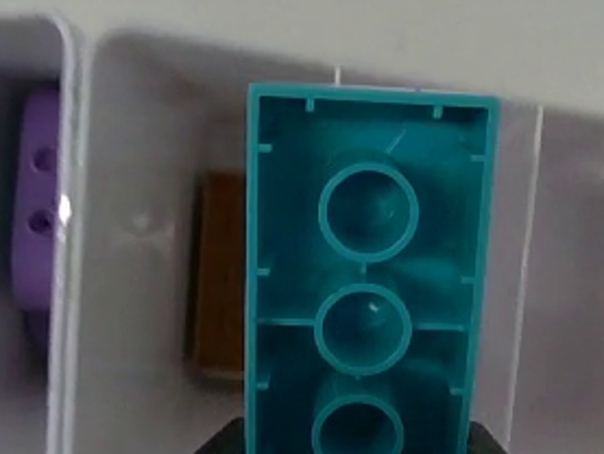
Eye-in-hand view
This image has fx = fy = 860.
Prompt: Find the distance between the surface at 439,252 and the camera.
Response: 131 millimeters.

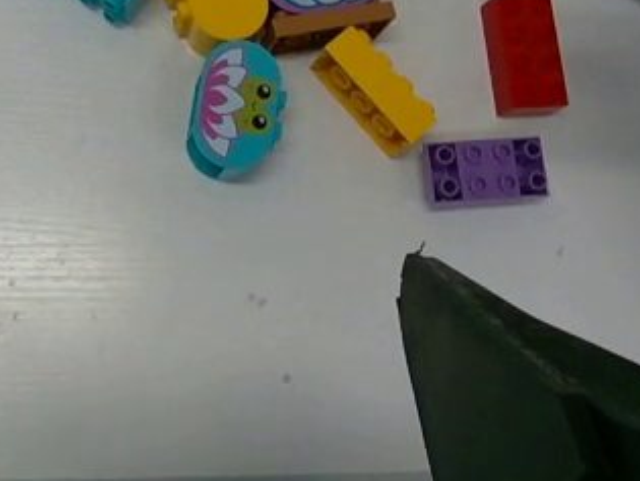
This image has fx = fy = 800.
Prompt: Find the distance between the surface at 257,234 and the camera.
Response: 396 millimeters.

